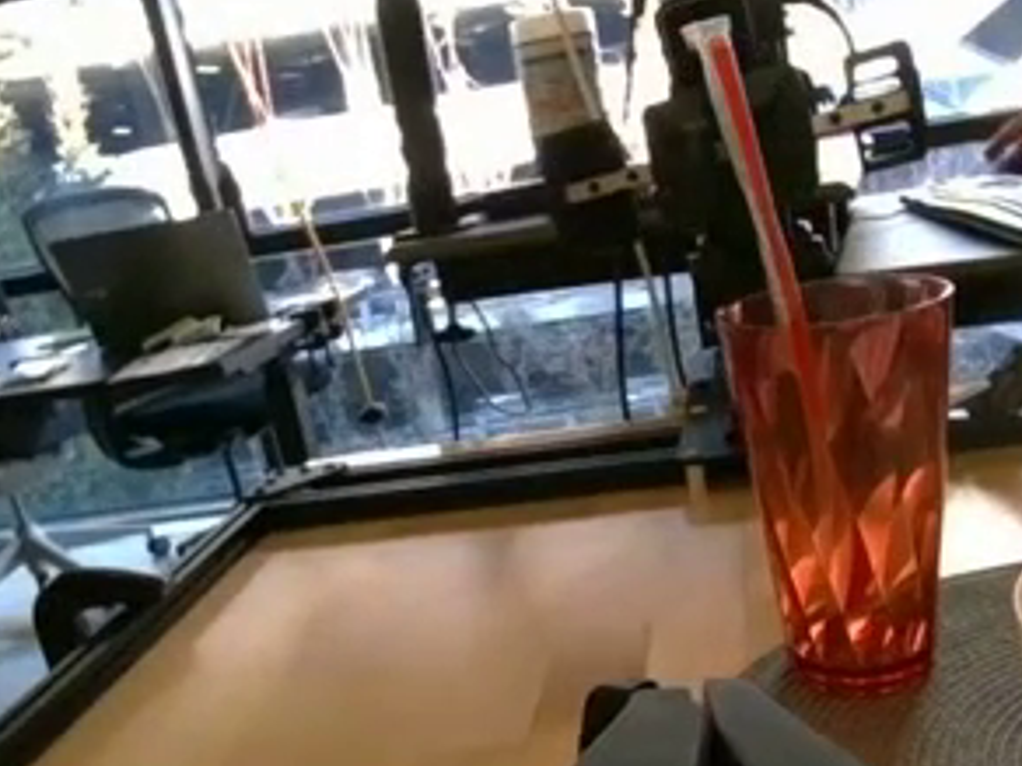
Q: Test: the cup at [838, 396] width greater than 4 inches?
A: no
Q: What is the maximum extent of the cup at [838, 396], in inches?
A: 6.9 inches
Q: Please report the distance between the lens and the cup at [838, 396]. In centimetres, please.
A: 42.7 centimetres
